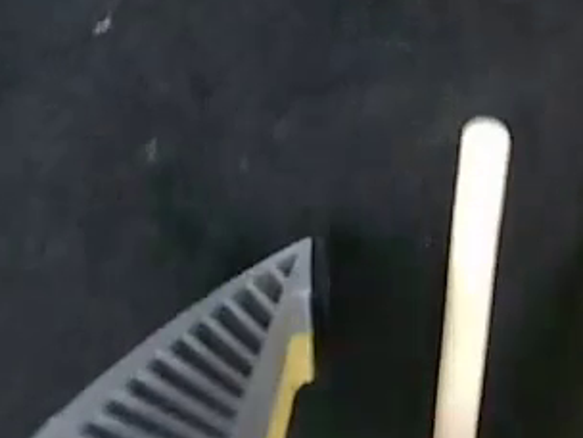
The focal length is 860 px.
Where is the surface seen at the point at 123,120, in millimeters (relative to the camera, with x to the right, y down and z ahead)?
(-23, -13, 120)

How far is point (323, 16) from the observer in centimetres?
11.4

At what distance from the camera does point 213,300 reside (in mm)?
110

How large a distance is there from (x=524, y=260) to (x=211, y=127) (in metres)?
0.049

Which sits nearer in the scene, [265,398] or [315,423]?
[265,398]

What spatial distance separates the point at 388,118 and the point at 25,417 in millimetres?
69

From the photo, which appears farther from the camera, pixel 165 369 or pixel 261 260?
pixel 261 260

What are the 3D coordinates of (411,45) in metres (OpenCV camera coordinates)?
(0.016, -0.023, 0.115)

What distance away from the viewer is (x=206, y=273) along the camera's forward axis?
12.7 centimetres

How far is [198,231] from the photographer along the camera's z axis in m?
0.125

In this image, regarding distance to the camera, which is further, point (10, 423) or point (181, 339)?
point (10, 423)

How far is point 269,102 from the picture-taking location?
11.8 cm

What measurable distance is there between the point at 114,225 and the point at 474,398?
59mm

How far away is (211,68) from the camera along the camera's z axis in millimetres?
117

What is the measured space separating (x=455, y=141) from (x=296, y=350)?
36mm

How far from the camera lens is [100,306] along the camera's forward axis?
0.129 meters

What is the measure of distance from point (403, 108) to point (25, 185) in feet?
0.173

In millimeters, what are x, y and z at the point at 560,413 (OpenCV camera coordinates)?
(41, 30, 133)

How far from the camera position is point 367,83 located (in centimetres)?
11.7

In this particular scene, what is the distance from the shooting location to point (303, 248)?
120 millimetres

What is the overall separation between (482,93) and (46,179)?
6.1cm
